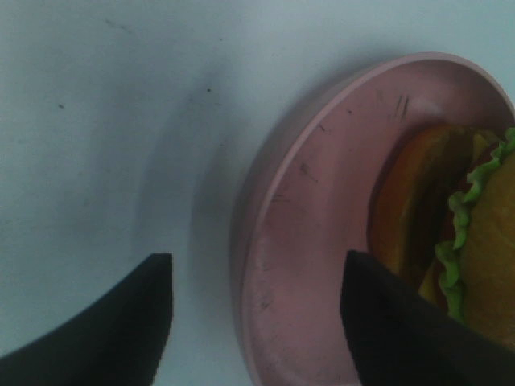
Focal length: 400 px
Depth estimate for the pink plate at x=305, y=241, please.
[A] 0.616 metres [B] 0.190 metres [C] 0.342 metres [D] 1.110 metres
B
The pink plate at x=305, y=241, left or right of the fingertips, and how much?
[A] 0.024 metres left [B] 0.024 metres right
B
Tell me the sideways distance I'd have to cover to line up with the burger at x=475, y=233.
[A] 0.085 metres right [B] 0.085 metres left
A
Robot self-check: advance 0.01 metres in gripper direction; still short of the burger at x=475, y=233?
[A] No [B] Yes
B
